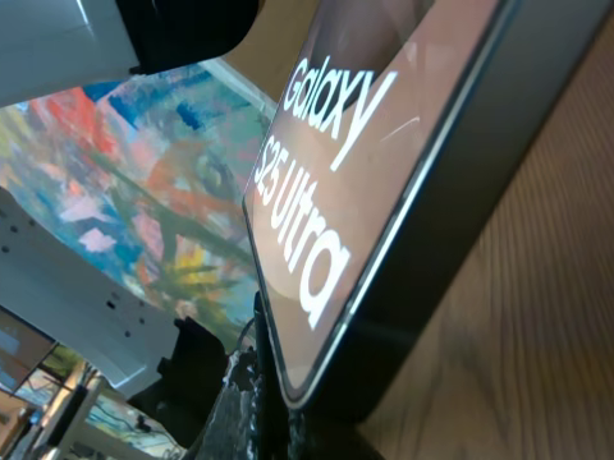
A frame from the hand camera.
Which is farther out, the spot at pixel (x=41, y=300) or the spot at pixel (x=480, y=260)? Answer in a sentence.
For the spot at pixel (x=41, y=300) versus the spot at pixel (x=480, y=260), the deeper object is the spot at pixel (x=480, y=260).

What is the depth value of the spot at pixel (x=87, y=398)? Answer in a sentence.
The spot at pixel (x=87, y=398) sits 133.2 cm from the camera.

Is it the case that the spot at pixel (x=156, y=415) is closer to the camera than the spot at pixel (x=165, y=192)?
yes

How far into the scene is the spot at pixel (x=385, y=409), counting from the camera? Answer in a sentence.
From the look of it, the spot at pixel (x=385, y=409) is 35.4 cm from the camera.

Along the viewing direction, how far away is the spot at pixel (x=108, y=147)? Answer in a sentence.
The z-distance from the camera to the spot at pixel (x=108, y=147) is 96.9 cm.

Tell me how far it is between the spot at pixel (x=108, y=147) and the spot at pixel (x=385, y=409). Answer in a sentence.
Between the spot at pixel (x=108, y=147) and the spot at pixel (x=385, y=409), the distance is 89.8 cm.

